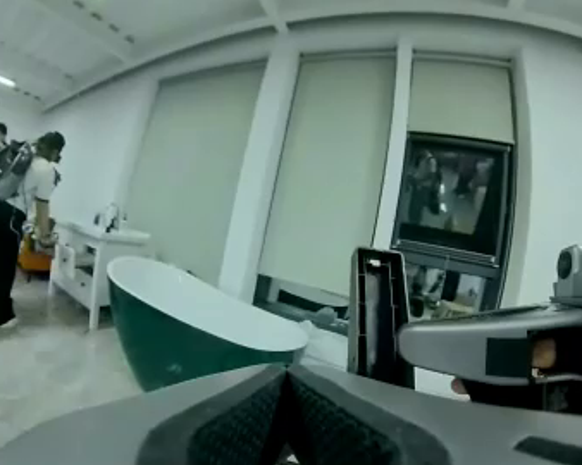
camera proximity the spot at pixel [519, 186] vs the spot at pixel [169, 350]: the spot at pixel [169, 350]
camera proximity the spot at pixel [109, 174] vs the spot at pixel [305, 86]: the spot at pixel [305, 86]
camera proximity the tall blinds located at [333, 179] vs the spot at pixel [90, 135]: the tall blinds located at [333, 179]
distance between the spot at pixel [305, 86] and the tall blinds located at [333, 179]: 0.83 m
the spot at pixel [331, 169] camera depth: 1.77 m
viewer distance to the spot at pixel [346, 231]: 1.69 m
